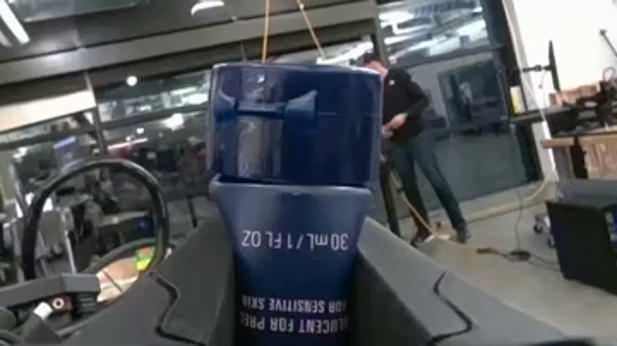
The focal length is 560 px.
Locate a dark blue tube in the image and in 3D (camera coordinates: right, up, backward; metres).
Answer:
(292,178), at (-0.003, -0.001, -0.085)

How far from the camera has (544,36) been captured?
5307 millimetres

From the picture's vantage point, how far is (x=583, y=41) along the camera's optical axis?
505.3cm

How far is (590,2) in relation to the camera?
16.343ft

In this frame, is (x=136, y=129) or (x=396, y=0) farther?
(x=396, y=0)

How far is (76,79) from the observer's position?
4.38 meters

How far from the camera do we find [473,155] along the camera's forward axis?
217.70 inches

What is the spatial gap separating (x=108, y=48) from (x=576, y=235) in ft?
11.90

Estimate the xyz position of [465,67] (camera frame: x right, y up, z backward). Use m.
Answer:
(1.462, 1.007, -5.461)

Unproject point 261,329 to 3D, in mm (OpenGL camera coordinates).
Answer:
(-7, -23, -85)

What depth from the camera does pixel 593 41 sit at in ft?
16.38

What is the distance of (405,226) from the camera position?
16.256 ft

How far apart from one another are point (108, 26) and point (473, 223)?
360.0 centimetres

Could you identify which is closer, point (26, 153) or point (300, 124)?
point (300, 124)

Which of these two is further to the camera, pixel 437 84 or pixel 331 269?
pixel 437 84

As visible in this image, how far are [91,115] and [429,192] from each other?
2.97 meters

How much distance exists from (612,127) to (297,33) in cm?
257.3

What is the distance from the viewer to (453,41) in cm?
543.3
